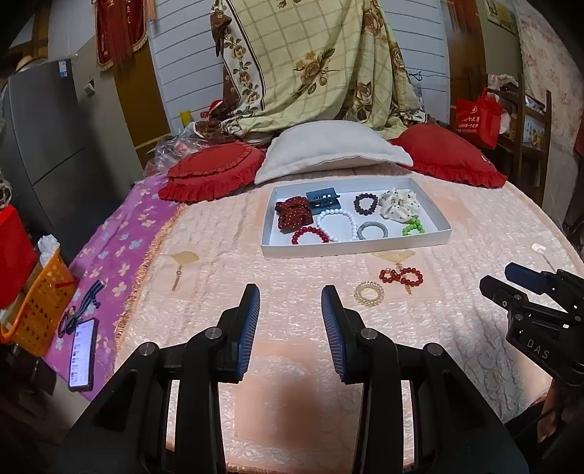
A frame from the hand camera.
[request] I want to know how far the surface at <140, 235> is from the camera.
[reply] Depth: 52.2 centimeters.
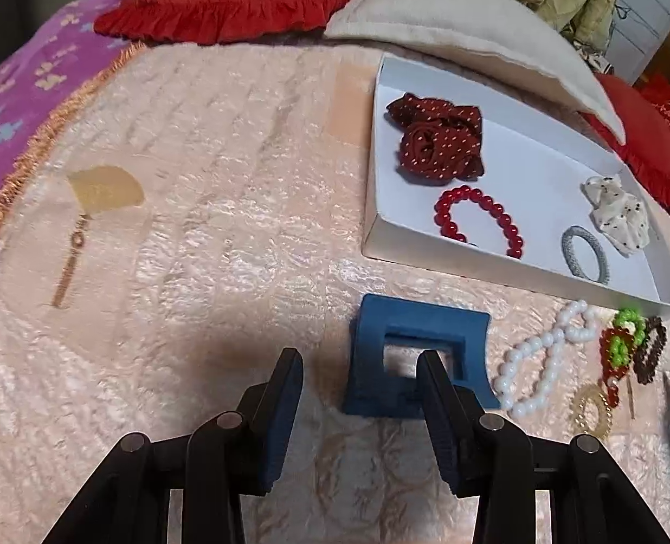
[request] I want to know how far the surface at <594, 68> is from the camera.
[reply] Depth: 65.7 centimeters.
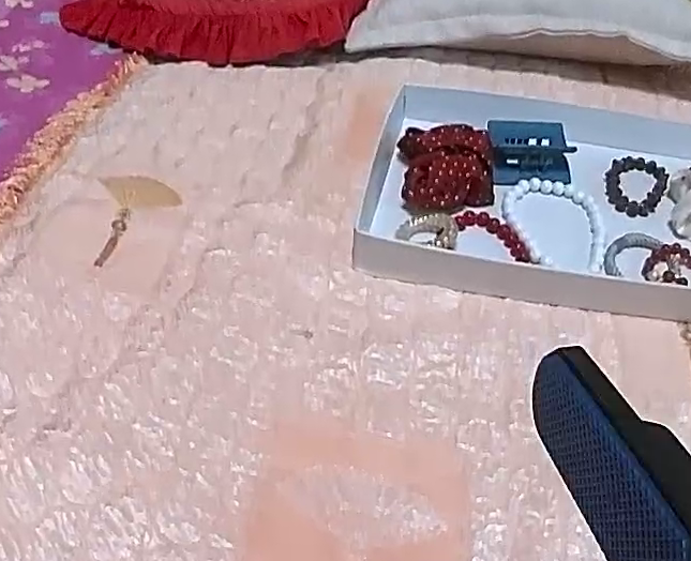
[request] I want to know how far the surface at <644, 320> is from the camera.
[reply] Depth: 38.6 centimeters.
